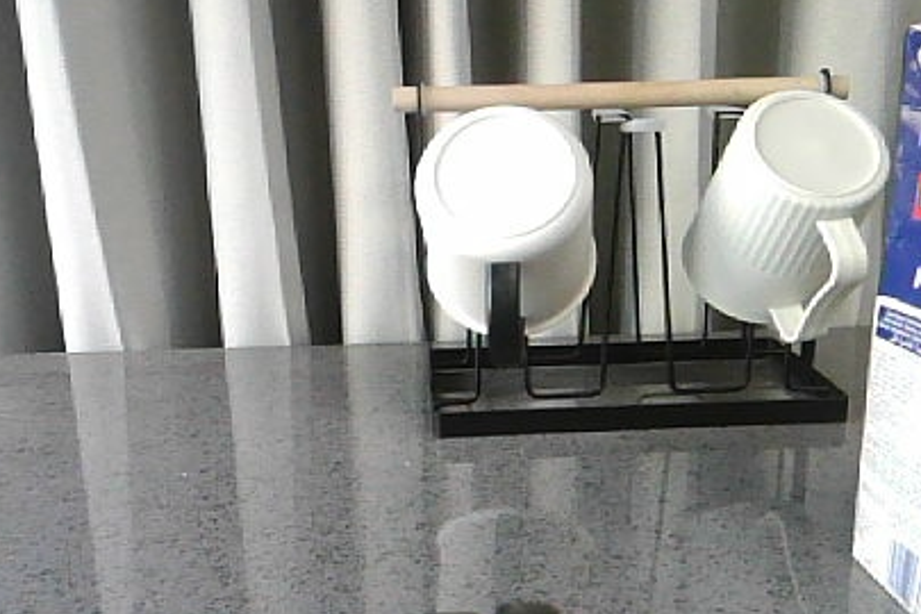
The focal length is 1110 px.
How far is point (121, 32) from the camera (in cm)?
70.3
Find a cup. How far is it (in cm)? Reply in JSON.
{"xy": [774, 251], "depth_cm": 54.9}
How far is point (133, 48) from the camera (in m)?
0.710
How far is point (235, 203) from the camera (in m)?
0.728
